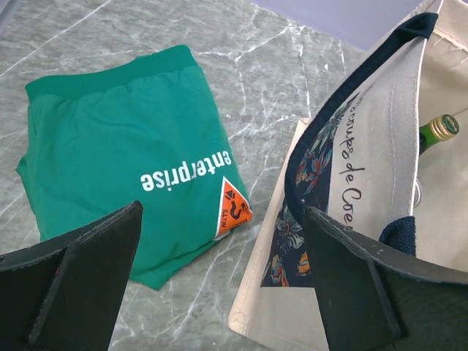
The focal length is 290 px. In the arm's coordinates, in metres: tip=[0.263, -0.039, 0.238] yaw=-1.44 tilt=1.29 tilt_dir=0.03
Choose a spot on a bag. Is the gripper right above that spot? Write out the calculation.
Bag: pixel (130, 131)
Where the gripper would land: (169, 255)
Error right in the image ≈ -0.061 m
Error up in the image ≈ 0.134 m
Image right, in the arm's axes = (cos(yaw), sin(yaw)) = (cos(-1.44), sin(-1.44)) = (0.130, -0.991)
Image up, in the arm's axes = (-sin(yaw), cos(yaw)) = (0.991, 0.130)
Move = error right × image right + error up × image up = -0.061 × (0.130, -0.991) + 0.134 × (0.991, 0.130) = (0.125, 0.078) m
Target = tip + move = (0.263, -0.039) + (0.125, 0.078) = (0.388, 0.039) m
Distance to move = √(0.125² + 0.078²) = 0.147 m
Lined up (within 0.02 m)? 0.147 ≥ 0.02, so no
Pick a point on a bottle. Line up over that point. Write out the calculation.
Bottle: pixel (442, 127)
Where the gripper would land: (169, 255)
Error right in the image ≈ 0.266 m
Error up in the image ≈ 0.133 m
Image right, in the arm's axes = (cos(yaw), sin(yaw)) = (cos(-1.44), sin(-1.44)) = (0.130, -0.991)
Image up, in the arm's axes = (-sin(yaw), cos(yaw)) = (0.991, 0.130)
Move = error right × image right + error up × image up = 0.266 × (0.130, -0.991) + 0.133 × (0.991, 0.130) = (0.166, -0.246) m
Target = tip + move = (0.263, -0.039) + (0.166, -0.246) = (0.429, -0.285) m
Distance to move = √(0.166² + (-0.246)²) = 0.297 m
Already lined up (within 0.02 m)? 0.297 ≥ 0.02, so no
